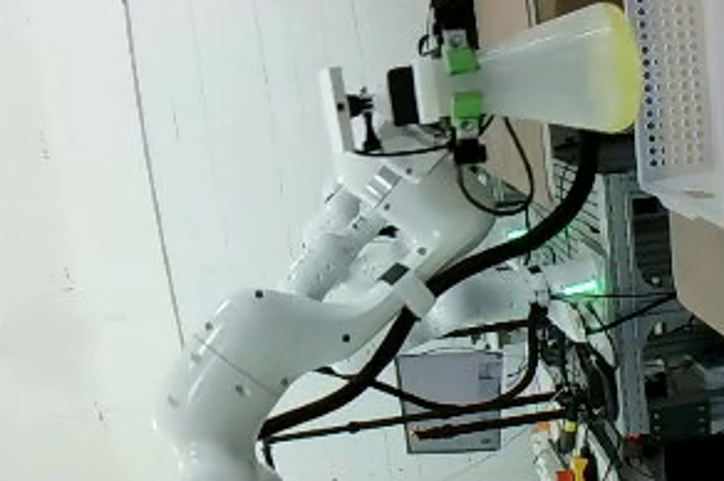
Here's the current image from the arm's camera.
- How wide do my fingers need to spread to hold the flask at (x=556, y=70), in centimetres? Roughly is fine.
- To grasp the flask at (x=556, y=70), the gripper must open about 8 cm.
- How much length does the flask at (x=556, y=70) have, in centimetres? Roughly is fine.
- The longest measurement of the flask at (x=556, y=70) is around 12 cm.
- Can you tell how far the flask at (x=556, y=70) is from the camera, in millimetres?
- The flask at (x=556, y=70) has a depth from the camera of 659 mm.
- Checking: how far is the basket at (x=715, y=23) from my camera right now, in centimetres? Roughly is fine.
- From where the picture was taken, the basket at (x=715, y=23) is about 60 cm away.
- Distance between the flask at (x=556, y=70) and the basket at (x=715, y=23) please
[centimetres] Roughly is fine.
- The distance from the flask at (x=556, y=70) to the basket at (x=715, y=23) is 13 cm.
